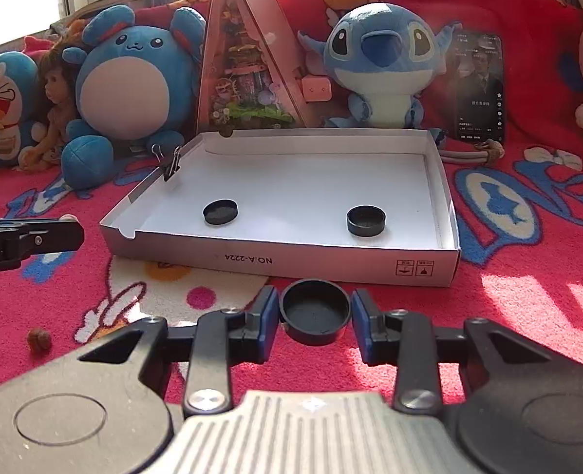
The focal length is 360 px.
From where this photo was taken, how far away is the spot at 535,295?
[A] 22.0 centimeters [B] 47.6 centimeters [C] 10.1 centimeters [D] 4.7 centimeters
[A] 22.0 centimeters
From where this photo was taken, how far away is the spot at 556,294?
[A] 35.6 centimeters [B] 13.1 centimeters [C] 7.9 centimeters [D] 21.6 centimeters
[D] 21.6 centimeters
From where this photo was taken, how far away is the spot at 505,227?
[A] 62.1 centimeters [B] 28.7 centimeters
[B] 28.7 centimeters
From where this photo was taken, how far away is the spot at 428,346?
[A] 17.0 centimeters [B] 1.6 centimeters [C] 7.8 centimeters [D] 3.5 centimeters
[C] 7.8 centimeters
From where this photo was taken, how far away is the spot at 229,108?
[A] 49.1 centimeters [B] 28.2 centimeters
[A] 49.1 centimeters
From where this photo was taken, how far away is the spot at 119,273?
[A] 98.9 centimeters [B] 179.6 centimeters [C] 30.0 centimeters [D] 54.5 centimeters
[C] 30.0 centimeters
